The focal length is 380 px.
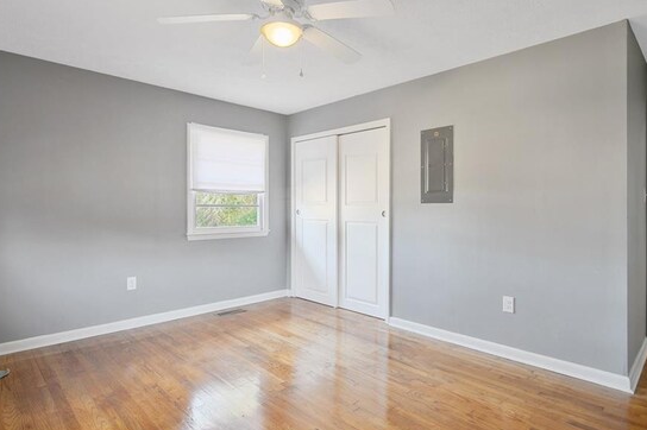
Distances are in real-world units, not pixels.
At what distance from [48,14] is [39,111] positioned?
3.53 ft

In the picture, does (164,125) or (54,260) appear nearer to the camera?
(54,260)

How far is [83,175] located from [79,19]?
56.8 inches

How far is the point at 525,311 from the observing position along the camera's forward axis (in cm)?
286

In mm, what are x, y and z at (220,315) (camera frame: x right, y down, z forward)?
(-1130, 1118, 4241)

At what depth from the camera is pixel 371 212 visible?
13.5ft

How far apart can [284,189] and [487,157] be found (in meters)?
2.79

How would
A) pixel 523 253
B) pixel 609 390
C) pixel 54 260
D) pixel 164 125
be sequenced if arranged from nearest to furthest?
pixel 609 390
pixel 523 253
pixel 54 260
pixel 164 125

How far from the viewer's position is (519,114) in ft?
9.59

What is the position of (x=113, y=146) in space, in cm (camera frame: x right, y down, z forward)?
(-199, -65, 375)

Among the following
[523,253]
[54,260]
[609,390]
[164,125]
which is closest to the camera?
[609,390]

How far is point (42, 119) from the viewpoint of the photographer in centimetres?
338

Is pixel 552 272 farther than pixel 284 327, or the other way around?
pixel 284 327

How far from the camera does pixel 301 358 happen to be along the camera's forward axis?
9.86ft

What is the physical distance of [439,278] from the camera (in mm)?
3421

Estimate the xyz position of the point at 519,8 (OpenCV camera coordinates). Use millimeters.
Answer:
(1223, -1284, 2324)

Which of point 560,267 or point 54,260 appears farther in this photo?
point 54,260

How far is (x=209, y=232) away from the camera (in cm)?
439

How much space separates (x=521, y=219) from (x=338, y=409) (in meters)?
1.97

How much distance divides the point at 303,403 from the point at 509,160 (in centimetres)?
236

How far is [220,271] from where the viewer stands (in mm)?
4504

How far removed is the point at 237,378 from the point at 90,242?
2.01m

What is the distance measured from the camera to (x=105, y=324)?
3.68 m
